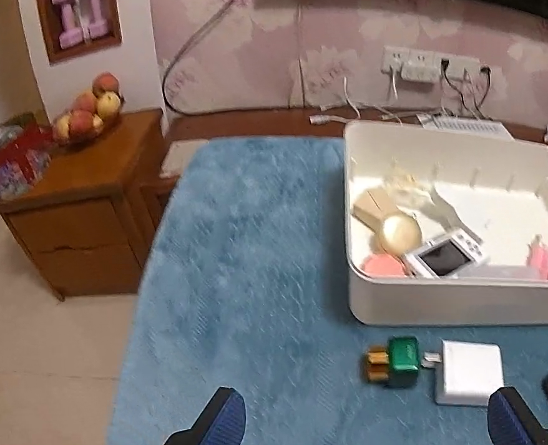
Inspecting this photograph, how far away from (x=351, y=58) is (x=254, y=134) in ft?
1.267

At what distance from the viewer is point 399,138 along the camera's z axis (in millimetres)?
446

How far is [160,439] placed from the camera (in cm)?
27.4

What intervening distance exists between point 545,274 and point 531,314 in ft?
0.232

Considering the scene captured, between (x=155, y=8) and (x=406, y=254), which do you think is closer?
(x=406, y=254)

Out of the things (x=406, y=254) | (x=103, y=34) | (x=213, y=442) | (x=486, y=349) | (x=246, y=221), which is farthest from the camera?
(x=103, y=34)

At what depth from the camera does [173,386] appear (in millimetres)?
308

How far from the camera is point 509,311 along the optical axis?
294 millimetres

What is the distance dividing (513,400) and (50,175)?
1103 mm

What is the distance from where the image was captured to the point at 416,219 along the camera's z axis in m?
0.432

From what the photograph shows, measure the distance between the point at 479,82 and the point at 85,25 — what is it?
1301mm

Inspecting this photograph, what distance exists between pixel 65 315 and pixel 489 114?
64.49 inches

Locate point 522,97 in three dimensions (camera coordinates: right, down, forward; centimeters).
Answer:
(85.6, -50.1, 113.3)

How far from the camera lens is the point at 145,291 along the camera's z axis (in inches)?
15.22

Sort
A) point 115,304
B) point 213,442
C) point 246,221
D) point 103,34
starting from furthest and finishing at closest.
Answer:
1. point 115,304
2. point 103,34
3. point 246,221
4. point 213,442

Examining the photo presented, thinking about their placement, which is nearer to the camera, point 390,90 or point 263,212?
point 263,212

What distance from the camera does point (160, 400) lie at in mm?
300

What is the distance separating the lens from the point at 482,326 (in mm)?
321

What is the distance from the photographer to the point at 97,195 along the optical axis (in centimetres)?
87.8

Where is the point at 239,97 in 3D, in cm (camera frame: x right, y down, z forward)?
(-12.8, -42.2, 124.7)

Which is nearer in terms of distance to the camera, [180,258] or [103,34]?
[180,258]

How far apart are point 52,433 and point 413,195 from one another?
112.6 cm

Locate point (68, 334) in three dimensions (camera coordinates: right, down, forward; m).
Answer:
(-0.697, 0.322, 1.104)
